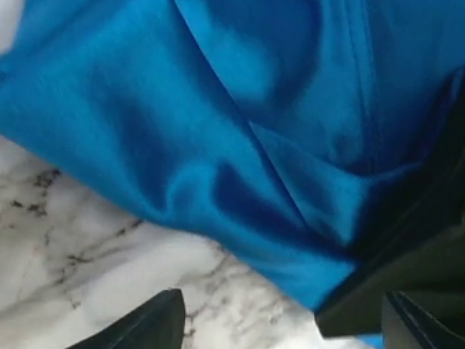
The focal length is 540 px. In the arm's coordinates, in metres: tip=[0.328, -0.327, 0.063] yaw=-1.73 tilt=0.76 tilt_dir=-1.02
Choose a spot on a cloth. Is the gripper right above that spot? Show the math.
Cloth: pixel (235, 65)
Spot straight below the gripper: (209, 250)
Offset right in the image ≈ 0.010 m
Offset up in the image ≈ 0.060 m
Image right, in the arm's axes = (cos(yaw), sin(yaw)) = (cos(-1.73), sin(-1.73)) = (-0.159, -0.987)
Image up, in the arm's axes = (-sin(yaw), cos(yaw)) = (0.987, -0.159)
Move = offset right × image right + offset up × image up = 0.010 × (-0.159, -0.987) + 0.060 × (0.987, -0.159) = (0.058, -0.019) m
Goal = tip + move = (0.328, -0.327) + (0.058, -0.019) = (0.386, -0.346) m
Distance to move = √(0.058² + (-0.019)²) = 0.061 m
Lined up (within 0.02 m)? 0.061 ≥ 0.02, so no
